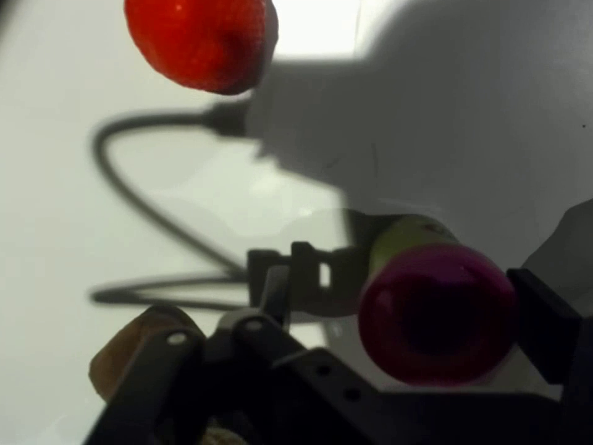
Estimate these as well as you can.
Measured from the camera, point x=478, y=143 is 17.9 centimetres away.
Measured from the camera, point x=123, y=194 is 20.2 centimetres away.
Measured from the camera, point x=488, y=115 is 17.5 centimetres away.
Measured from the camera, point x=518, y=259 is 19.4 centimetres away.
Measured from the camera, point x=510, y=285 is 13.7 centimetres away.
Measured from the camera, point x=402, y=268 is 13.8 centimetres away.
